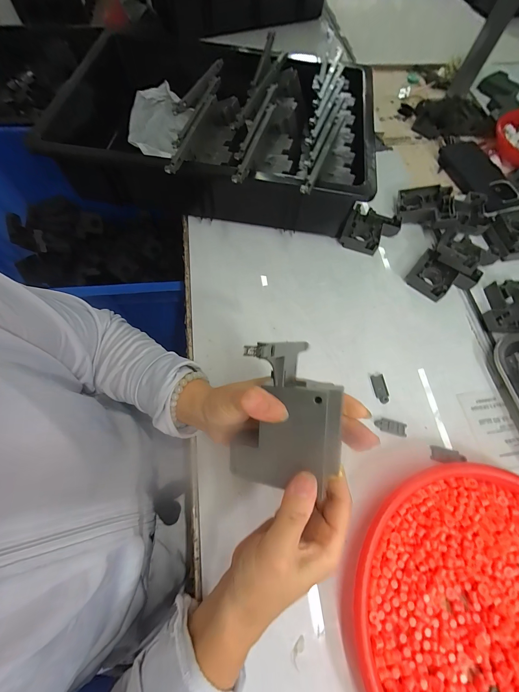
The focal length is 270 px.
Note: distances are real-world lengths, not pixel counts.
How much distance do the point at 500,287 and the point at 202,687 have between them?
1.750 ft

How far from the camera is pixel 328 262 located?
0.40 meters

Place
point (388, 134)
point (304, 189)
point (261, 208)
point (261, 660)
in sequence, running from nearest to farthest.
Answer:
1. point (261, 660)
2. point (304, 189)
3. point (261, 208)
4. point (388, 134)

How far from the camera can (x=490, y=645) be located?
23.8 cm

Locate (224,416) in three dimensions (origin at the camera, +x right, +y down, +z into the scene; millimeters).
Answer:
(-28, 57, 220)

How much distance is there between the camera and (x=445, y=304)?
39.1 cm

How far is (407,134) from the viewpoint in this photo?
56.4 centimetres

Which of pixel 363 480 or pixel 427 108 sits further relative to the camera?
pixel 427 108

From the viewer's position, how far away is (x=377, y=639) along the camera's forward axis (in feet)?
0.77

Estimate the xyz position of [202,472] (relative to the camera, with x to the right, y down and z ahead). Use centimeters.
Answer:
(-6.2, 13.8, 29.9)

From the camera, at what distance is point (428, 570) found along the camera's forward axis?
260mm

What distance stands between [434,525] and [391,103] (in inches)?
32.19

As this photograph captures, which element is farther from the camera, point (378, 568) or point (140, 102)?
point (140, 102)

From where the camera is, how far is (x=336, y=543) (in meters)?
0.19

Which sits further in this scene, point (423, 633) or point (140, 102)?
point (140, 102)

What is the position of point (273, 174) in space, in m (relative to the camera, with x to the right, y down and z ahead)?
(0.018, -0.220, 0.351)

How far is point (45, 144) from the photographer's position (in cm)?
35.2

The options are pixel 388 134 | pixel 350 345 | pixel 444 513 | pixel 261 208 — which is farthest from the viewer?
pixel 388 134

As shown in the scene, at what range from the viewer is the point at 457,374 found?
35.5cm

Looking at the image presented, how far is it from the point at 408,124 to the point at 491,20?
7.56 inches

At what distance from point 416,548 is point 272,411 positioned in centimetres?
22.2

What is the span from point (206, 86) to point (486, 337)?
51.3cm

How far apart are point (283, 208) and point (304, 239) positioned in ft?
0.20
